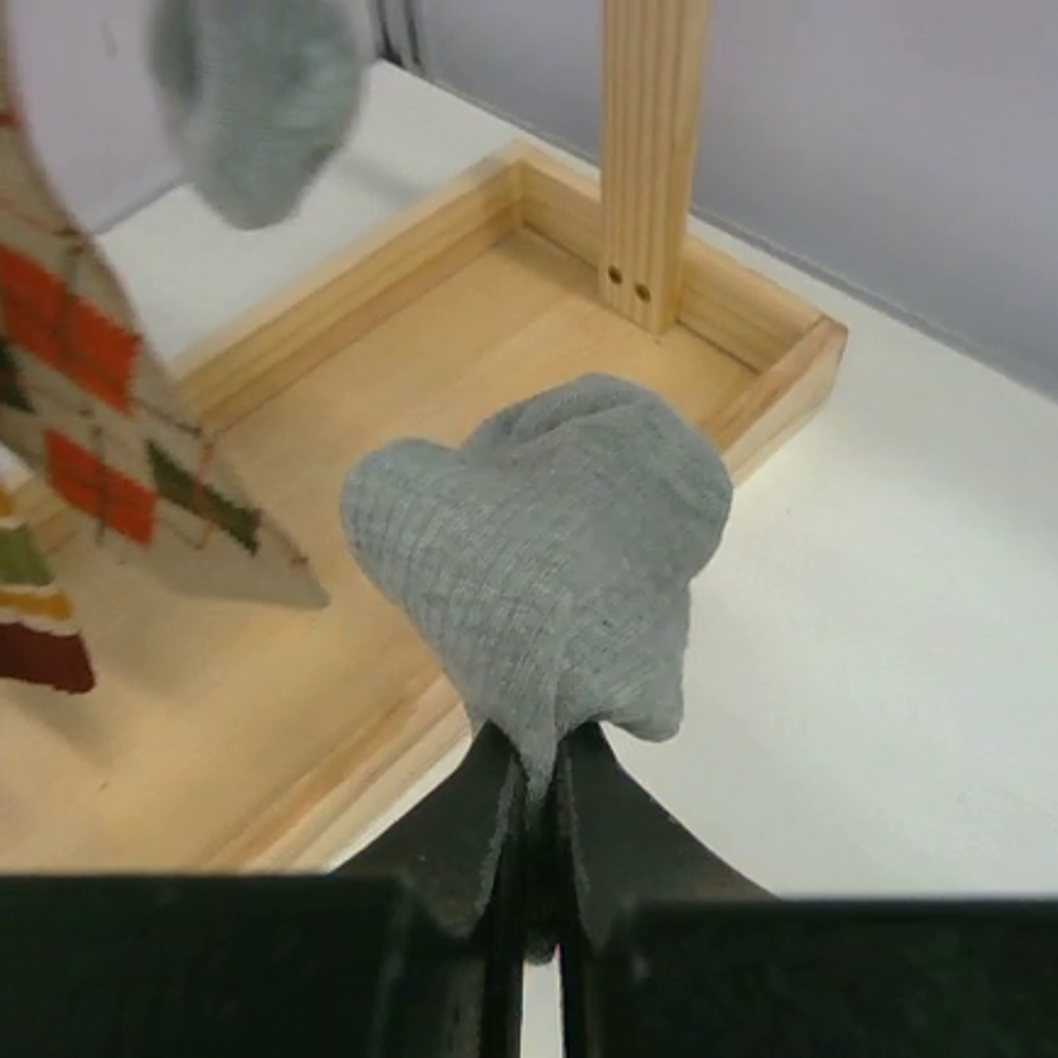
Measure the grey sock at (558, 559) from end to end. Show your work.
True span ≈ 5.0 cm
Opposite edges: (499, 414), (628, 728)
Span in pixels = √((628 - 499)² + (728 - 414)²) = 339 px
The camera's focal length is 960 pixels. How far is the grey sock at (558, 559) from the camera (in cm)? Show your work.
Depth = focal length × true span / span in pixels = 960 × 5.0 / 339 = 14.2 cm
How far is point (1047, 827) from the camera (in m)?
0.40
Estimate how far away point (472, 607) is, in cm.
12.7
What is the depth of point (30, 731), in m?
0.43
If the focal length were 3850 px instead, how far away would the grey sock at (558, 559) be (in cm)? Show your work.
Depth = focal length × true span / span in pixels = 3850 × 5.0 / 339 = 56.8 cm
